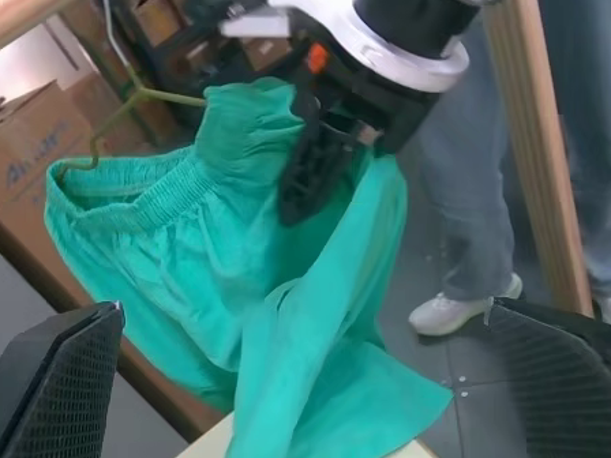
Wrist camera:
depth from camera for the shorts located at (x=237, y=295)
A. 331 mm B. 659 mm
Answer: A. 331 mm
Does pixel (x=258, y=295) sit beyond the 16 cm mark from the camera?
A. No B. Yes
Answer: B. Yes
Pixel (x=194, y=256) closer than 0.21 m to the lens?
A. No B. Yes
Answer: A. No
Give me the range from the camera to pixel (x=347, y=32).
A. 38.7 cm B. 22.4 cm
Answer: B. 22.4 cm
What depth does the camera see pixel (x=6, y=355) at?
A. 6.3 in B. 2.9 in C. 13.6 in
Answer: B. 2.9 in
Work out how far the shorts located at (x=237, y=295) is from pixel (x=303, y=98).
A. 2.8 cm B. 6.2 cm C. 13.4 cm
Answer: C. 13.4 cm
